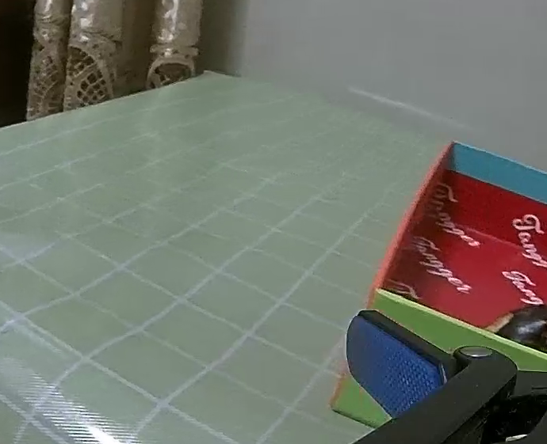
Q1. how far away is point <21, 309> from point <107, 342>
(Unit: centimeters)
A1. About 4.0 centimeters

Q2. Distance of point <325, 430> from camera < 50 centimeters? True or false?
A2. True

Q3. Where along the depth axis is point <40, 301>, counting from the camera? (Unit: centimeters)
A3. About 24.1 centimeters

Q4. Need depth of point <339, 40> from the camera. (Unit: centimeters)
A4. About 68.7 centimeters

